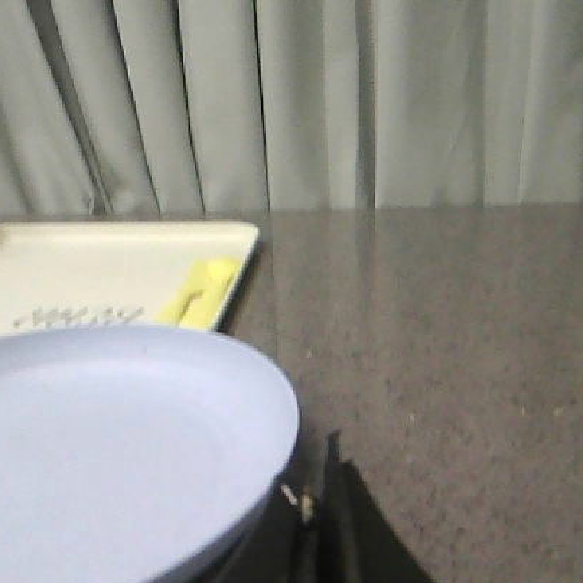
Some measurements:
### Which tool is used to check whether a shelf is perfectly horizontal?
A spirit level

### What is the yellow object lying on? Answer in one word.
Tray

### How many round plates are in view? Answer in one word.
One

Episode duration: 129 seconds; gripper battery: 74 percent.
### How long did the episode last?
The episode lasted 129 seconds.

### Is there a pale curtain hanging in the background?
Yes, a pale curtain hangs in the background.

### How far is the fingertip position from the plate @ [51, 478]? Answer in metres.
About 0.245 m

